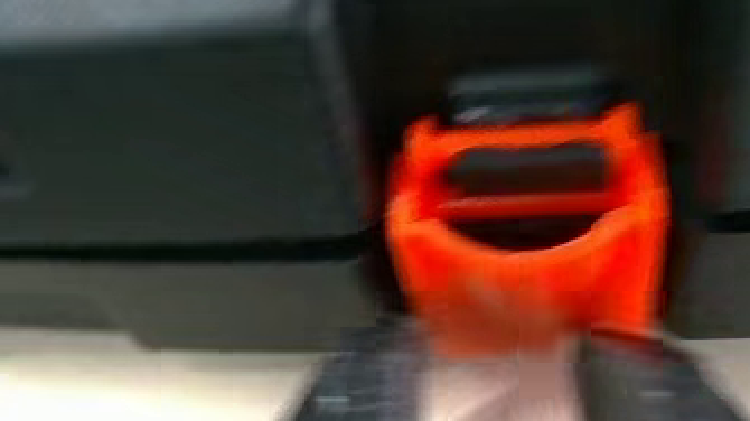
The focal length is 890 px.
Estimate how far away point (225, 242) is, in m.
0.10
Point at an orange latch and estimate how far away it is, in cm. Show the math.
Pixel: (525, 227)
Opposite edges: (521, 124), (537, 345)
Size in pixels = √((537 - 521)² + (345 - 124)²) = 222 px
Real size ≈ 2.4 cm
Distance = focal length × real size / size in pixels = 890 × 2.4 / 222 = 9.6 cm
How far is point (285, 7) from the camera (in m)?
0.08
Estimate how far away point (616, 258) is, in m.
0.09
